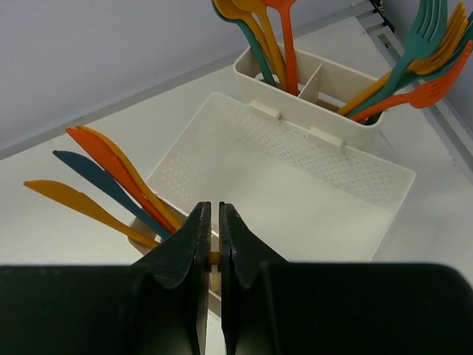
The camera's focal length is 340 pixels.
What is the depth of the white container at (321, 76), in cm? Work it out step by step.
Actual size ≈ 5.7 cm
Edge pixels: (296, 124), (321, 58)
Size in the image = √((321 − 296)² + (124 − 58)²) = 71 px
Distance = focal length × actual size ÷ size in the image = 340 × 5.7 ÷ 71 = 27.3 cm
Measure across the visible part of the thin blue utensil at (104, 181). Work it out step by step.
Actual size ≈ 8.9 cm
Edge pixels: (64, 151), (157, 222)
Size in the image = √((157 − 64)² + (222 − 151)²) = 117 px
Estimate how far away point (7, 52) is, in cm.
44.2
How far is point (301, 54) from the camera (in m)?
0.284
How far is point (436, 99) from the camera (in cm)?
20.4
